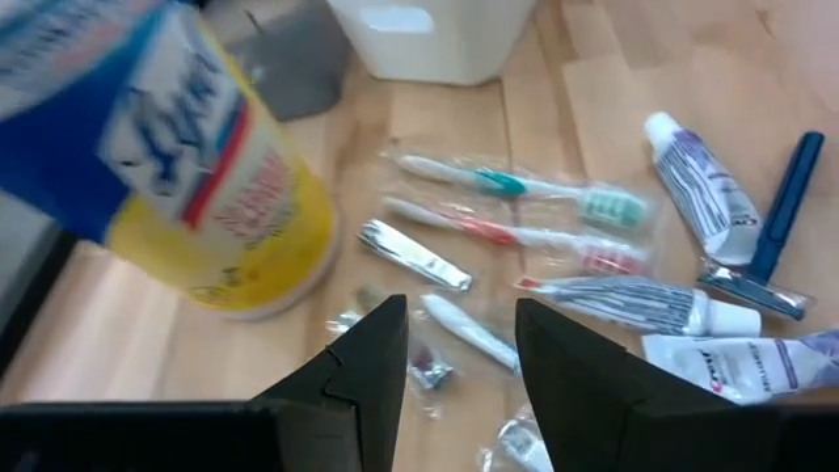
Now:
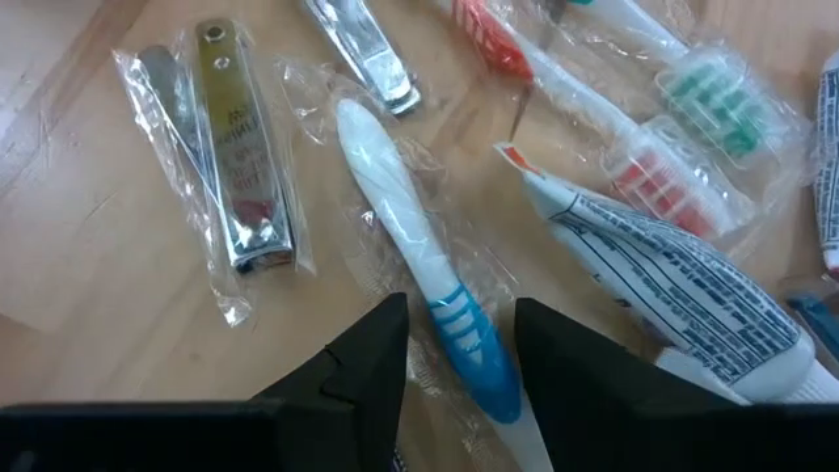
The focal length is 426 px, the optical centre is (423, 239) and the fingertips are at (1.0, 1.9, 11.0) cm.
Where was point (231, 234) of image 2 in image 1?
[422, 376]
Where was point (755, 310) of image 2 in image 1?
[667, 294]
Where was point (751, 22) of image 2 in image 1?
[607, 159]
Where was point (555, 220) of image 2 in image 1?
[558, 301]
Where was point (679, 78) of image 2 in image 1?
[584, 206]
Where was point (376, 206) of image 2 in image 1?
[457, 332]
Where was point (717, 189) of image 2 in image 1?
[632, 246]
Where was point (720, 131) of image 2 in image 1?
[617, 220]
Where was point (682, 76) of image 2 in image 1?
[585, 205]
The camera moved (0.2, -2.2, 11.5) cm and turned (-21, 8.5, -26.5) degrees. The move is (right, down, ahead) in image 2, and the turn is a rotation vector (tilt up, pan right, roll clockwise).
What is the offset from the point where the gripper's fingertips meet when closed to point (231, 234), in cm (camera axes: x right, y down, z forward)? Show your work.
Match in image 1: (422, 376)
Lens distortion: small
With the camera's turn undone = (422, 376) rotated by (21, -8.5, 26.5) degrees = (337, 193)
Disparity in x = 337 - 231 = 106 px
Pixels from centre = 337 - 423 = -86 px
Depth = (focal length × move right - pixels from centre × move ahead) / disparity = (426 × 0.2 - (-86) × 11.5) / 106 = (85.2 - (-989)) / 106 = 1074.2 / 106 = 10.1 cm
Right of the camera = (x - centre x) × depth / focal length = (231 - 423) × 10.1 / 426 = -4.6 cm
Down from the camera = (y - centre y) × depth / focal length = (234 - 239) × 10.1 / 426 = -0.1 cm
Offset = (right, down, depth) - fingertips = (-4.6, -0.1, 10.1) - (1.0, 1.9, 11.0) = (-5.6, -2.0, -0.9) cm
Between the fingers? no
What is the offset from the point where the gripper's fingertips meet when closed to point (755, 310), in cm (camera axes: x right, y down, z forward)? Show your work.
Match in image 1: (667, 294)
Lens distortion: small
With the camera's turn undone = (667, 294) rotated by (21, -8.5, 26.5) degrees = (575, 225)
Disparity in x = 575 - 755 = -180 px
Pixels from centre = 575 - 423 = 152 px
Depth = (focal length × move right - pixels from centre × move ahead) / disparity = (426 × 0.2 - 152 × 11.5) / (-180) = (85.2 - 1748) / (-180) = -1662.8 / (-180) = 9.2 cm
Right of the camera = (x - centre x) × depth / focal length = (755 - 423) × 9.2 / 426 = 7.2 cm
Down from the camera = (y - centre y) × depth / focal length = (310 - 239) × 9.2 / 426 = 1.5 cm
Offset = (right, down, depth) - fingertips = (7.2, 1.5, 9.2) - (1.0, 1.9, 11.0) = (6.2, -0.4, -1.8) cm
Between the fingers? no
